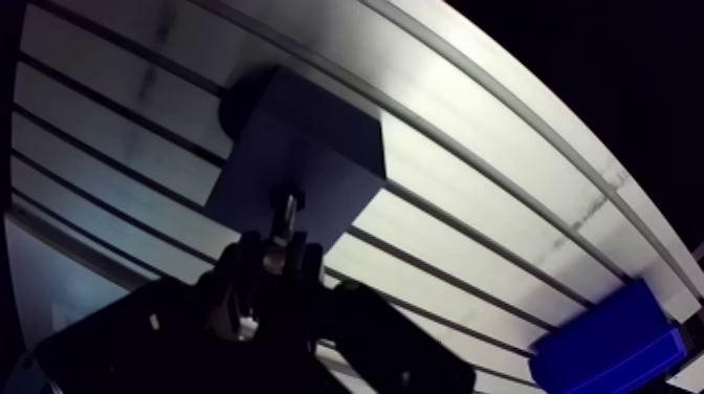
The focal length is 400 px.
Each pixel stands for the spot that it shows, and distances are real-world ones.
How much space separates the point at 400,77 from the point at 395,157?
0.189 ft

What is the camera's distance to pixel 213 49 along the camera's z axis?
0.743 ft

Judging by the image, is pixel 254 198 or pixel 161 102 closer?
pixel 254 198

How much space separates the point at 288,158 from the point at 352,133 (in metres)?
0.041

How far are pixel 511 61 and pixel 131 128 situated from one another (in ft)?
0.874

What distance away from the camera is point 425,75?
0.235 metres

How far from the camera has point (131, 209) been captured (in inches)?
12.02

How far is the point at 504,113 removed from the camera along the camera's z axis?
0.248 metres

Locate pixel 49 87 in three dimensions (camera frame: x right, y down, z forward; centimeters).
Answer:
(-23.0, -9.3, 23.7)

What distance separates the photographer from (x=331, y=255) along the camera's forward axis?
1.075 ft

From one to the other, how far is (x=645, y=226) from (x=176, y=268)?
45.0cm

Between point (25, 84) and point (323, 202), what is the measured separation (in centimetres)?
26.4

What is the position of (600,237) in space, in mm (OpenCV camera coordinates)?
(228, 27, 310)

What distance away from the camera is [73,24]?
20.9 cm

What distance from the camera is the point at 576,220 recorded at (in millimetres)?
299

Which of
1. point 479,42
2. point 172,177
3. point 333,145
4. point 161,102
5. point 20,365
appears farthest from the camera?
point 20,365

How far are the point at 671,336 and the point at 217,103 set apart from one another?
0.525 m

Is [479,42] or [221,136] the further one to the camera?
[221,136]

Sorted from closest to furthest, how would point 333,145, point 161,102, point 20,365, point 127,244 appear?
1. point 333,145
2. point 161,102
3. point 127,244
4. point 20,365

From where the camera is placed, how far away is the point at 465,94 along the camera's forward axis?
241 mm

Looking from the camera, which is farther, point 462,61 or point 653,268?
point 653,268

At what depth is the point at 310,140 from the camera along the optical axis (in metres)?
0.188

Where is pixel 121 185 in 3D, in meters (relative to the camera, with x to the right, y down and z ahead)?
(-0.186, -0.018, 0.292)
